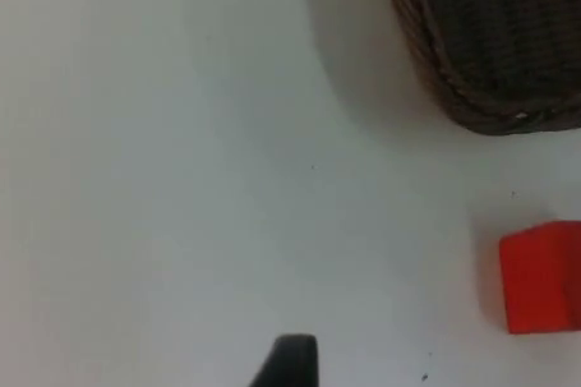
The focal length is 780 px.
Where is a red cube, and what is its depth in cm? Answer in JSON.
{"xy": [577, 277], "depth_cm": 35.1}
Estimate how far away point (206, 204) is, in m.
0.351
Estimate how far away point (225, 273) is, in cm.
34.6
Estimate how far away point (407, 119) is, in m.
0.399
